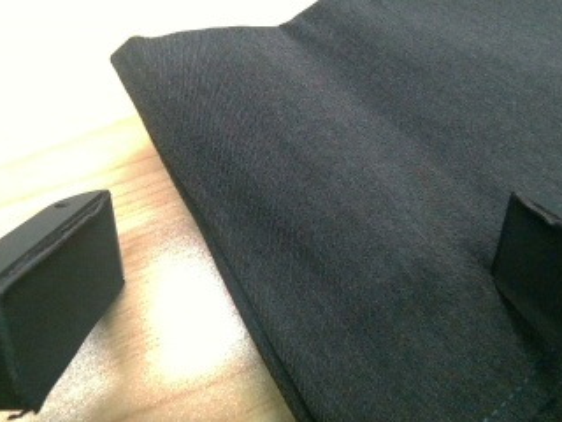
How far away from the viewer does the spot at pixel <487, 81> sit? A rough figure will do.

0.14 m

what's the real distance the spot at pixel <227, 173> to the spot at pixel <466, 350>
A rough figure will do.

0.07 m

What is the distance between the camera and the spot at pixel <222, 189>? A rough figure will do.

0.10 m

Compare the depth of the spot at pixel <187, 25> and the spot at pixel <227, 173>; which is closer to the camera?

the spot at pixel <227, 173>

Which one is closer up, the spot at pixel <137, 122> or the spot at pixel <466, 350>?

the spot at pixel <466, 350>

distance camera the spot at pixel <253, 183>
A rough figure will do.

0.10 m

